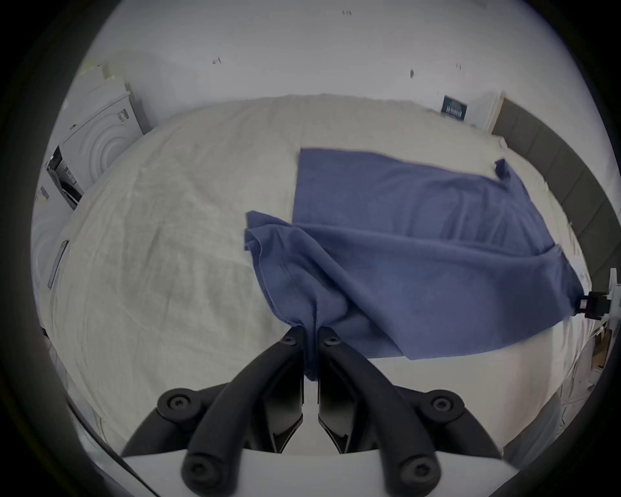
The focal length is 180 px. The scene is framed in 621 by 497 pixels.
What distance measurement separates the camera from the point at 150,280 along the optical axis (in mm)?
167

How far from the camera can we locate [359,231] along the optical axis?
18.2 centimetres

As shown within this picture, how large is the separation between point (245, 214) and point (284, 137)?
220mm

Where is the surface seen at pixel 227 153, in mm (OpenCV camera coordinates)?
(-163, -188, 303)

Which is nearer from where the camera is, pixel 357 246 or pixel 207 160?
pixel 357 246

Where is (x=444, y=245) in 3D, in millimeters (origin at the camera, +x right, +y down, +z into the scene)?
(149, -4, 169)

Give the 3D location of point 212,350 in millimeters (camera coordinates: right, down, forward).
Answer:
(-90, 92, 134)

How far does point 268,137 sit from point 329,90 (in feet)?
2.269

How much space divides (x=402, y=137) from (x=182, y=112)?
1.200 m

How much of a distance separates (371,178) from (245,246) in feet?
0.639

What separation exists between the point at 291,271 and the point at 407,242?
121mm

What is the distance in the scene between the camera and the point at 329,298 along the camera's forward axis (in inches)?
5.58

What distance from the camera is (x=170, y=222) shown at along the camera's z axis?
0.701ft

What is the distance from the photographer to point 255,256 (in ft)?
0.567

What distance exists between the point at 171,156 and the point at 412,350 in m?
0.581

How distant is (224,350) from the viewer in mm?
135

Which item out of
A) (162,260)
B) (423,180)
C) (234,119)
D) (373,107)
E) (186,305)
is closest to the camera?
(186,305)

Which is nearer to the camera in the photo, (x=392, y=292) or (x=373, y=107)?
(x=392, y=292)

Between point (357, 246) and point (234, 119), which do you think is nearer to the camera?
point (357, 246)

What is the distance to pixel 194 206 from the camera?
0.743 feet

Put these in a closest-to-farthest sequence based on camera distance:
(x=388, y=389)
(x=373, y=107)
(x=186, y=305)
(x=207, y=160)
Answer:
(x=388, y=389) < (x=186, y=305) < (x=207, y=160) < (x=373, y=107)

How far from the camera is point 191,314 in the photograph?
150 mm

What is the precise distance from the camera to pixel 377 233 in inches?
7.10
